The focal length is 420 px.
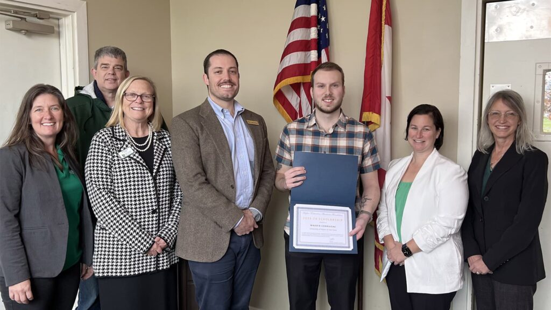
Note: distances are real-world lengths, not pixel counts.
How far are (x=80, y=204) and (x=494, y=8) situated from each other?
2516mm

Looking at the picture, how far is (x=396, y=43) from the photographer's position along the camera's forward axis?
8.92ft

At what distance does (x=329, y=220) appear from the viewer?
2146 mm

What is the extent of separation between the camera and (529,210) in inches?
77.4

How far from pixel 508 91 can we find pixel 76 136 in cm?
218

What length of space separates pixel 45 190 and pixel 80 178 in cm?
22

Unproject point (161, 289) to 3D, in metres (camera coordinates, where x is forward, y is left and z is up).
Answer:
(2.16, 0.58, -0.68)

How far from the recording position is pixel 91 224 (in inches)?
83.0

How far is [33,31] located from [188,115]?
1439mm

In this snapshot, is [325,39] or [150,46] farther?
[150,46]

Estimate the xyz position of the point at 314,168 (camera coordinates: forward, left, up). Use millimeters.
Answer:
(2174, -200, -70)

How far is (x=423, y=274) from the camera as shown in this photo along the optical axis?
2.08 meters

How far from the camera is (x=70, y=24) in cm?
295

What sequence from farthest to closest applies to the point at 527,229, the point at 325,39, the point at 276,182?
the point at 325,39, the point at 276,182, the point at 527,229

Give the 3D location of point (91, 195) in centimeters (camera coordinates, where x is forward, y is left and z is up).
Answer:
(204, 88, -19)

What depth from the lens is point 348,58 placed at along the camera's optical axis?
9.52 ft

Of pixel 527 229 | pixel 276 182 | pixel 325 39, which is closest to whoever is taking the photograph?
pixel 527 229

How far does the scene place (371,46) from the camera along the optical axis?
267cm

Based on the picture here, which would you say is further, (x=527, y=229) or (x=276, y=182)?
(x=276, y=182)

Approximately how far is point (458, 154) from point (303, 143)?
0.97 meters

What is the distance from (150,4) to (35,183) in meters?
2.15

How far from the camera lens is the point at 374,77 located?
8.69 feet
